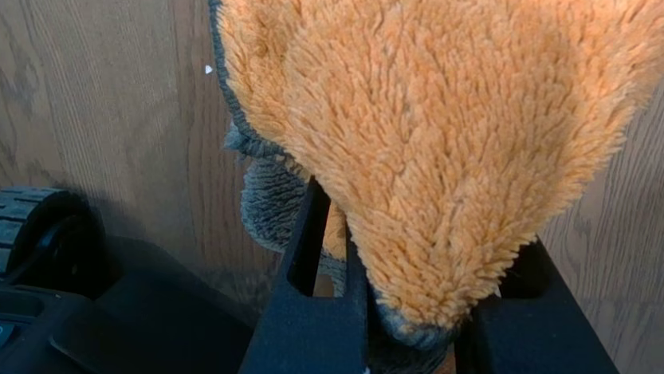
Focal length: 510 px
camera range to point <174, 104> (mm): 476
measured depth of point <155, 134> (mm): 494
point <149, 226> z-depth (mm): 546
measured depth of point <167, 214> (mm): 535
viewer distance to point <636, 356> (mm): 533
